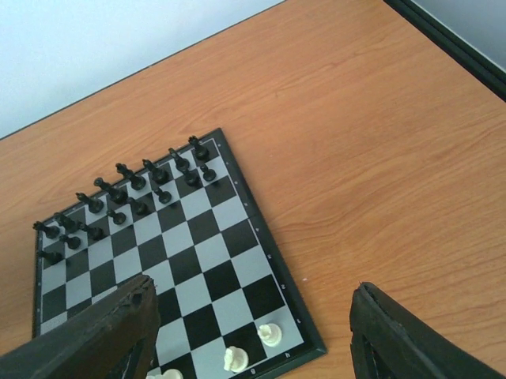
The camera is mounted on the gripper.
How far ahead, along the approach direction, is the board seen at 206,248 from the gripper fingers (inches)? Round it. 7 inches from the fingertips.
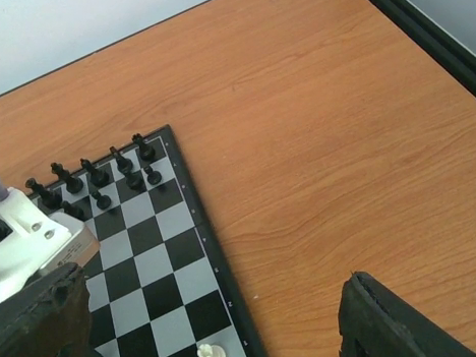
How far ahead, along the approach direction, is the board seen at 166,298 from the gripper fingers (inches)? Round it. 7 inches from the fingertips.
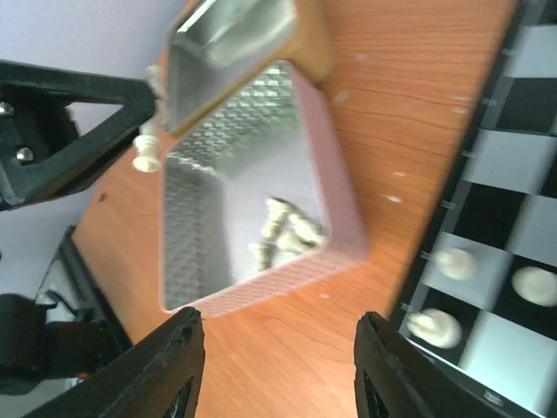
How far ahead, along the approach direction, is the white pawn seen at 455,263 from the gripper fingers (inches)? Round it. 3 inches from the fingertips.
